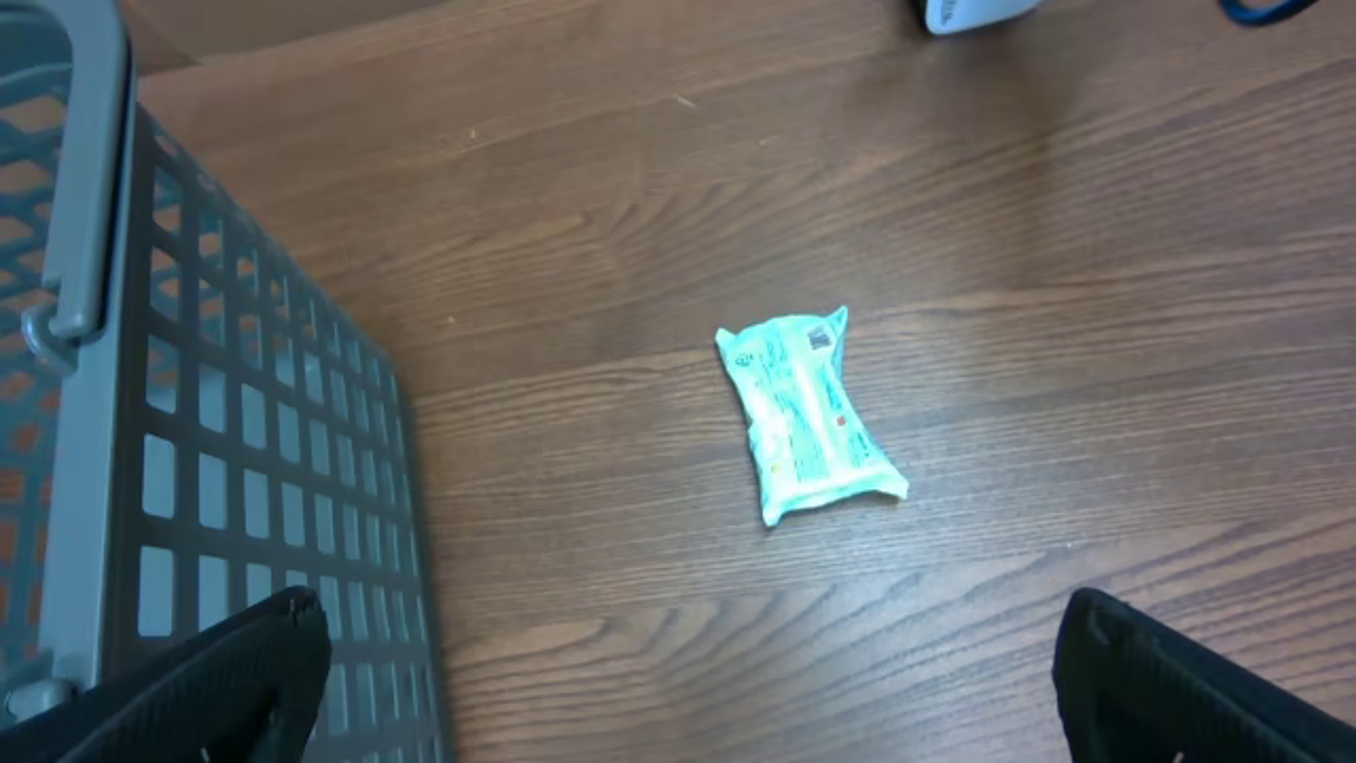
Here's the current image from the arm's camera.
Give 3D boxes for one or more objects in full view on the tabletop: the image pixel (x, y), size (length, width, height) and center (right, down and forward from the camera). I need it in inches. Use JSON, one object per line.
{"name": "light blue plastic packet", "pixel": [810, 448], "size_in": [4.8, 3.1, 1.2], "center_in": [3.0, 0.7, 16.3]}

